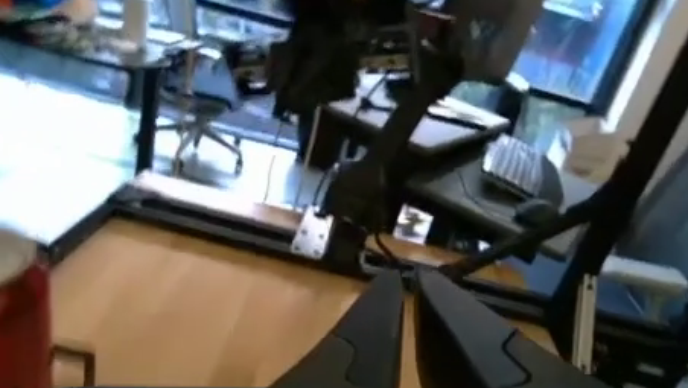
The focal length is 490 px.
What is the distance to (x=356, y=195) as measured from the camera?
0.723 m

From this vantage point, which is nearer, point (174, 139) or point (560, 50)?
point (174, 139)

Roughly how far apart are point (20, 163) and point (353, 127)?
2.194m

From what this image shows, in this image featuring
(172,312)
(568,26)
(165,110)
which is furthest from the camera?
(568,26)

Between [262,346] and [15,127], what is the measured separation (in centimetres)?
295.6

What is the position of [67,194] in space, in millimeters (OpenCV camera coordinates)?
(-1324, 0, 2386)

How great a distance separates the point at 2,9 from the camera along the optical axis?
1.997 metres

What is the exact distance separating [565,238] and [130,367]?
2.578 feet

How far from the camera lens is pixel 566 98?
3.515 meters

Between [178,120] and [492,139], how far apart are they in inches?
87.65

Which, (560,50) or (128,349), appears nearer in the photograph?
(128,349)

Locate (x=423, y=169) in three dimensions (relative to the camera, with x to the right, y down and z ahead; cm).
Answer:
(18.3, -5.5, 112.1)

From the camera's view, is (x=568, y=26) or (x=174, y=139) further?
(x=568, y=26)

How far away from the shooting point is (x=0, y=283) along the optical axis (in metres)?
0.214

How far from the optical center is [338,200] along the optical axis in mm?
733

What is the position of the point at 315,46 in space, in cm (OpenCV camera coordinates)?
(-2.5, -13.5, 45.4)

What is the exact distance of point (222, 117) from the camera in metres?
3.210

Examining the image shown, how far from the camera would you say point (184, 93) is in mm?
2903

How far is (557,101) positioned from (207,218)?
3.311m

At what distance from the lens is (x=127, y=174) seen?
2.707 meters

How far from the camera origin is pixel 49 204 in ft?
7.454

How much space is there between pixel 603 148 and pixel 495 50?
232.8cm

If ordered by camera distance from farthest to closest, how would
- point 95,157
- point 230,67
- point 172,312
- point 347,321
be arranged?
point 95,157 > point 172,312 > point 230,67 > point 347,321
